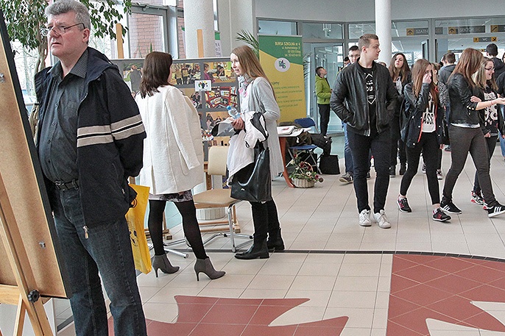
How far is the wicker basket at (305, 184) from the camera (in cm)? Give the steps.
Opposite edges: (293, 183), (314, 184)
Real size ≈ 29.6 cm
Size in the image = √((314 - 293)² + (184 - 183)²) = 21 px
Focal length ≈ 640 px
Depth = focal length × real size / size in the image = 640 × 29.6 / 21 = 902.1 cm
